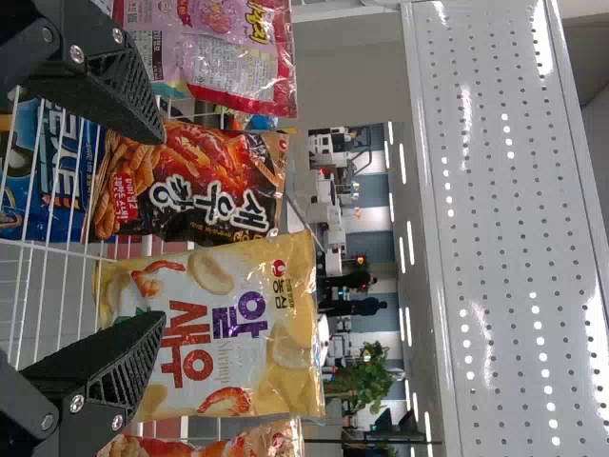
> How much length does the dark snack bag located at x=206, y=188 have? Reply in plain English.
My estimate is 201 mm.
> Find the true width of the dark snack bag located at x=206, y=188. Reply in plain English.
Maybe 136 mm.
